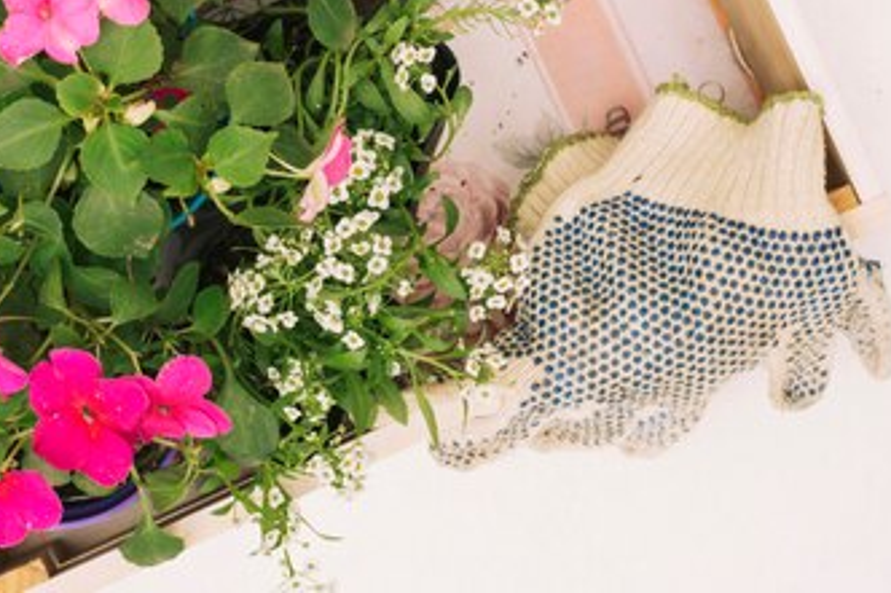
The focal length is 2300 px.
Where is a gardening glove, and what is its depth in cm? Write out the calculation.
Location: (677, 280)
Endpoints: (436, 452), (822, 178)
Apparent size = sqrt((822 - 436)^2 + (452 - 178)^2) = 473 px
Real size ≈ 16.7 cm
Depth = focal length * real size / apparent size = 2300 * 16.7 / 473 = 81.2 cm
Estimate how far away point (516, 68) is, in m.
0.848
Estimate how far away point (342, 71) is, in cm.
72.4
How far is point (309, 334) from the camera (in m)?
0.742
